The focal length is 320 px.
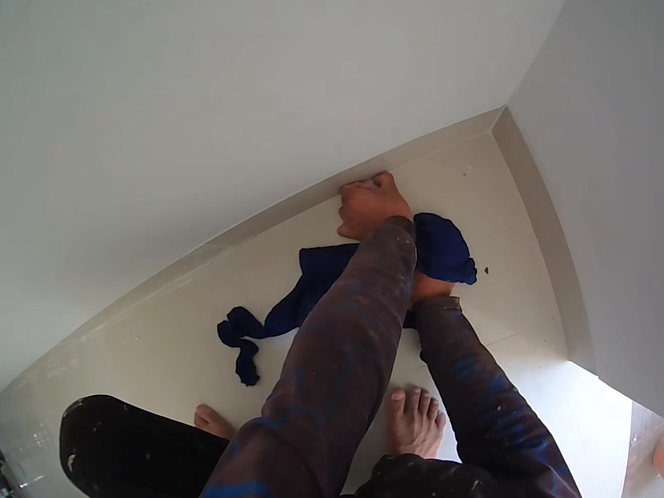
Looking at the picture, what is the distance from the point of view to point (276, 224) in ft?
1.743

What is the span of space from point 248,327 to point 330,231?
0.757 ft

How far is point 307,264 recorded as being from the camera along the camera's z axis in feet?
1.708

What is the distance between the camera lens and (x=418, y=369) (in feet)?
1.717

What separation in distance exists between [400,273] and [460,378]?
16.6cm

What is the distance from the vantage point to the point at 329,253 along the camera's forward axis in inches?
20.49

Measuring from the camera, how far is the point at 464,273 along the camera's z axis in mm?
451

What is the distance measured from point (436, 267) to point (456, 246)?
0.055 meters

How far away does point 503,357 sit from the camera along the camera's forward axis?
461 mm

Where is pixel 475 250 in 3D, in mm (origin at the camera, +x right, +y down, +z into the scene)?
(234, 0, 479)

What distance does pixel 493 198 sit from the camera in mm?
476

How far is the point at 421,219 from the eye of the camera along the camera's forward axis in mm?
463

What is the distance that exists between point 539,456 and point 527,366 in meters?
0.257

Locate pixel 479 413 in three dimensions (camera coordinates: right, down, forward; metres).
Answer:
(0.171, 0.194, 0.307)

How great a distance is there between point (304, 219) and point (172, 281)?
32.1cm

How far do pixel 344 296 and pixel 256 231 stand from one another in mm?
307

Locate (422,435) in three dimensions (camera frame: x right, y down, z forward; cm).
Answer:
(14.6, 31.2, 44.5)

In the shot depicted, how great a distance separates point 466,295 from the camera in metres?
0.479
